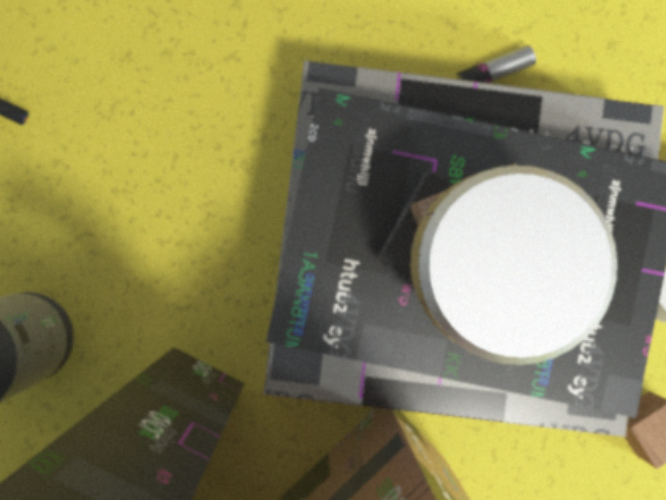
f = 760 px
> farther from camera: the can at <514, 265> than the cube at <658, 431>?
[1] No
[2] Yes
1
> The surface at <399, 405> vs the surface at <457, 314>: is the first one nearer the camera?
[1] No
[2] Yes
1
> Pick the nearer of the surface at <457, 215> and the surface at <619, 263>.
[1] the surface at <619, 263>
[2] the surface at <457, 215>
2
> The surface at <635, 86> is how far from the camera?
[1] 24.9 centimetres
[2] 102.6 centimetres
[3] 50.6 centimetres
3
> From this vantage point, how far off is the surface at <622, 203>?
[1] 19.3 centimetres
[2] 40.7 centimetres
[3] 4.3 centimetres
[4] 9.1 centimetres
2
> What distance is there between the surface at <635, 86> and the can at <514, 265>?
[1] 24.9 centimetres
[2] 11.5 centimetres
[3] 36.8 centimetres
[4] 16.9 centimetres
1
